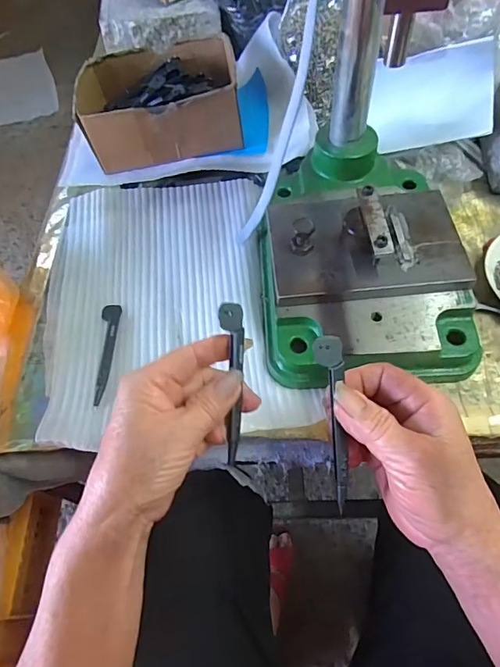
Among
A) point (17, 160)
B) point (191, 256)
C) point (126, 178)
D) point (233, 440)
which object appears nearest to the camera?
point (233, 440)

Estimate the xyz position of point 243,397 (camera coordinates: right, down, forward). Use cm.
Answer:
(-0.4, 4.0, 28.1)

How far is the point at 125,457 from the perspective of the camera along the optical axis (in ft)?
0.77

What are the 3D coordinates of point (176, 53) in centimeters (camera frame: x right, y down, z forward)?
(-8.0, -30.7, 49.5)

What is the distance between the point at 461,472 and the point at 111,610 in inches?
7.74

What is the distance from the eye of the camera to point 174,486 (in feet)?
0.81

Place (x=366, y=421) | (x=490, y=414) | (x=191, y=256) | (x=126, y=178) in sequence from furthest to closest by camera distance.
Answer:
(x=126, y=178) → (x=191, y=256) → (x=490, y=414) → (x=366, y=421)

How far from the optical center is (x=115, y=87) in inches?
19.86

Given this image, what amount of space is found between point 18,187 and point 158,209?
3.153 ft

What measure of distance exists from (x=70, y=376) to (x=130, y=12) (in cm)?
42.0

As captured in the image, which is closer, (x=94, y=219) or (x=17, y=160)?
(x=94, y=219)

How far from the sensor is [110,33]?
1.688 ft

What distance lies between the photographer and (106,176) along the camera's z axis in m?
0.48

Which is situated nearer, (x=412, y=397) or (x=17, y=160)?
(x=412, y=397)

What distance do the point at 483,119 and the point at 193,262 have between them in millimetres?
303

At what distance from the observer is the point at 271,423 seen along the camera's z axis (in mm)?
327

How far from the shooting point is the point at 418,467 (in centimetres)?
22.9

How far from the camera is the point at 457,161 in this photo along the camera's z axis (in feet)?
1.43

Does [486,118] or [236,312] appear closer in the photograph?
[236,312]

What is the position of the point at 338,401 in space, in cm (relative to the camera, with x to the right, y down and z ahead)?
(4.9, 3.8, 25.2)

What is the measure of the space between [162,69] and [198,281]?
0.25m

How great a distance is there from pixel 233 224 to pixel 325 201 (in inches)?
3.70

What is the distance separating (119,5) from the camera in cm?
51.4
